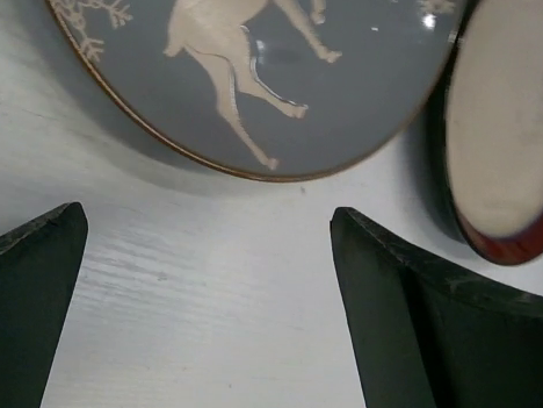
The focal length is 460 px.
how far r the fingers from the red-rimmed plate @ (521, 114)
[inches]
approx. 10.8in
